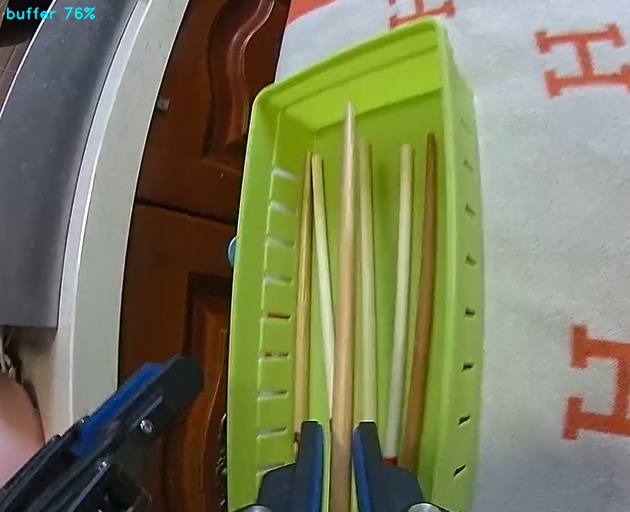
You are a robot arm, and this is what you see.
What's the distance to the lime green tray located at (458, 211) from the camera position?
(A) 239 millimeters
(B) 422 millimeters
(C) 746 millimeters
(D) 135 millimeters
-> (D)
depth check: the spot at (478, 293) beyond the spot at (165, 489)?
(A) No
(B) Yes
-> (A)
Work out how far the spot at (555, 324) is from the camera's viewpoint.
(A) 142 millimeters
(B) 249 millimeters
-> (A)
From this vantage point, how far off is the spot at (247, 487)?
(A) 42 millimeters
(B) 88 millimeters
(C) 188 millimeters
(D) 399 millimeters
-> (C)
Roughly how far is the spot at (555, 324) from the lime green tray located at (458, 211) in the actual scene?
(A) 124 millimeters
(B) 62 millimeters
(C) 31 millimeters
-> (B)
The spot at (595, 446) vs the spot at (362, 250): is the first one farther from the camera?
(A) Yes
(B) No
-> (B)
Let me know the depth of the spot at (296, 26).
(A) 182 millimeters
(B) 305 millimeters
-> (B)
